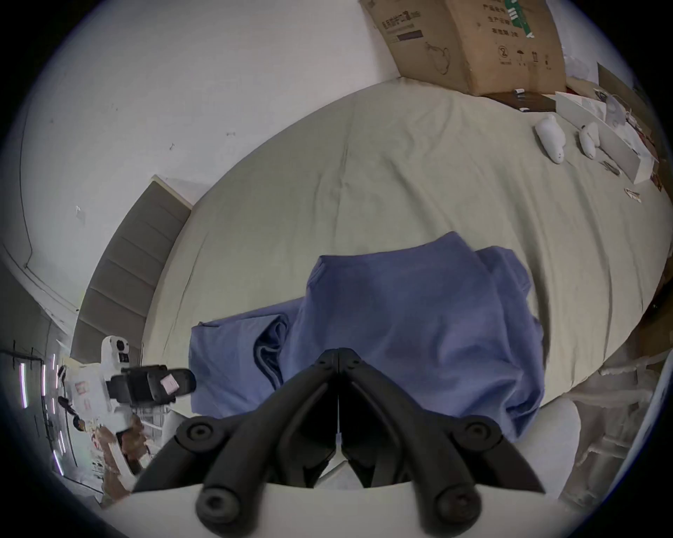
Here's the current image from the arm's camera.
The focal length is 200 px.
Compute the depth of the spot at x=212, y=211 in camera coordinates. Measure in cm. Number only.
68.1
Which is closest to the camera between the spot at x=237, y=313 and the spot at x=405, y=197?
spot at x=405, y=197
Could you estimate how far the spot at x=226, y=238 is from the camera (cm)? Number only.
44.8
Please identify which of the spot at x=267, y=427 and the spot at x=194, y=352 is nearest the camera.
spot at x=267, y=427
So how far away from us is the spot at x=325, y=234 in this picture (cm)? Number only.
27.7
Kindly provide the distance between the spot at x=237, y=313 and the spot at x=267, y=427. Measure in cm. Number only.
28.1
